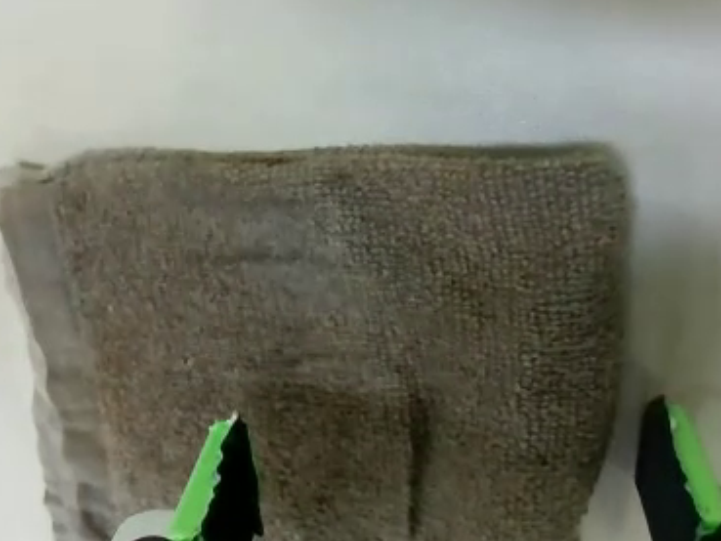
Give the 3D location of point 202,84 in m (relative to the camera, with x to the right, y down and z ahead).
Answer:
(-0.036, -0.043, 0.159)

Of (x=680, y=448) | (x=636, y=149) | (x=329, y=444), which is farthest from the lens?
(x=329, y=444)

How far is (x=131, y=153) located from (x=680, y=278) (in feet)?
0.42

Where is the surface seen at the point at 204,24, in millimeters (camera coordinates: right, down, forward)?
(-36, -56, 154)

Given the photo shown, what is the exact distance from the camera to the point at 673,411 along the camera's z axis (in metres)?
0.13

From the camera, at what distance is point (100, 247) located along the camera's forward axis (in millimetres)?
169

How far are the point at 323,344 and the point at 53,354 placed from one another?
3.17 inches

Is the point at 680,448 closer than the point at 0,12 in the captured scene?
Yes

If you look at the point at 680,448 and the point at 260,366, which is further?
the point at 260,366

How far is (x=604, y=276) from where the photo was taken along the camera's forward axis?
133 mm

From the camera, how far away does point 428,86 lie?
14.1 centimetres

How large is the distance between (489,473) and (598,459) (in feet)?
0.08

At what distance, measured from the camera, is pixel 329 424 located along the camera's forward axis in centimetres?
15.9

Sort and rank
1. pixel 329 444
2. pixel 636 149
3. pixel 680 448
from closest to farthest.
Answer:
pixel 680 448 → pixel 636 149 → pixel 329 444

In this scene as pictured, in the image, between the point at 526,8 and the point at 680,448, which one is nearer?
the point at 680,448

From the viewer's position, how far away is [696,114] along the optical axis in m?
0.12

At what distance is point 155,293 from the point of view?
0.17 metres

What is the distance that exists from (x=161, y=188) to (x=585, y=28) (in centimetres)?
9.9

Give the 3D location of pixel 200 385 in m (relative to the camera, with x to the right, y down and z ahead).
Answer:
(-0.038, 0.028, 0.168)

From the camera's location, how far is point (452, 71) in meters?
0.14

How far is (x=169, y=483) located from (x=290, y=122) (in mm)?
99

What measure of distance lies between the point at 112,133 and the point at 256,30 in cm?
4.9

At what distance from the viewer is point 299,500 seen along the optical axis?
16.7 centimetres
